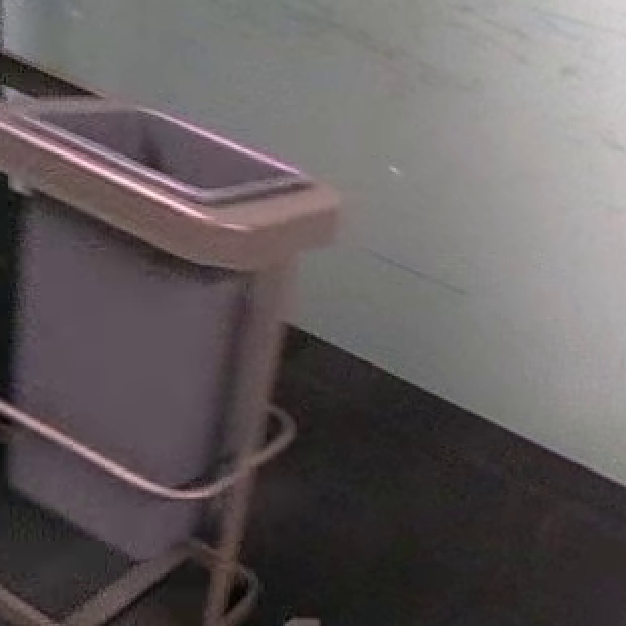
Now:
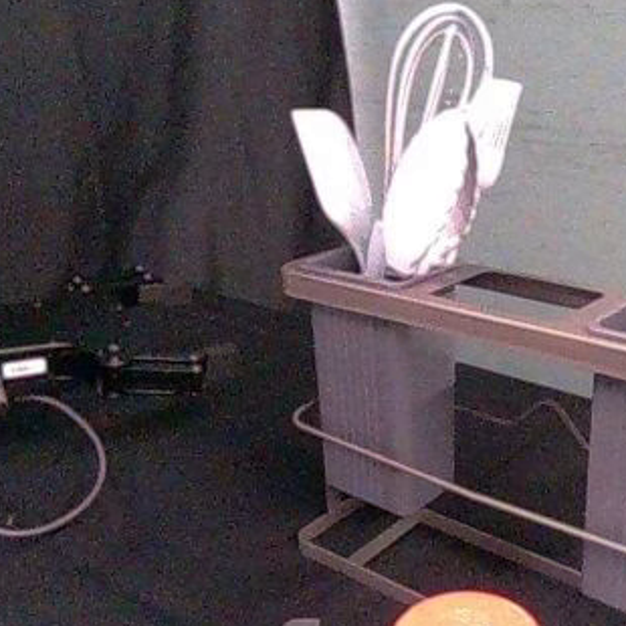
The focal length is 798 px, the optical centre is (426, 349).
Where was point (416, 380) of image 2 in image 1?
out of view
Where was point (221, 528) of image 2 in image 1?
out of view
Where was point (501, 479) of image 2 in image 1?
hidden
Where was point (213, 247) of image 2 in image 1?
out of view
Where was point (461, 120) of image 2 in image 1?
out of view
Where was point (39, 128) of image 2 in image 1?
out of view
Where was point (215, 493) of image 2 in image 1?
out of view
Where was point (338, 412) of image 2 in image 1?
out of view
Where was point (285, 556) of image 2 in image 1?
out of view
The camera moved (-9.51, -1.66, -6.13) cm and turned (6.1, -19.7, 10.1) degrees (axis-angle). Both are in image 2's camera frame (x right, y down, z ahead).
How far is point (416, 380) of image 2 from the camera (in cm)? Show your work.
Same point in image 1: out of view, so can't triangulate
Depth ~ 36.9 cm
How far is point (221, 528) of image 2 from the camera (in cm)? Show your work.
Same point in image 1: out of view, so can't triangulate
Depth ~ 45.8 cm
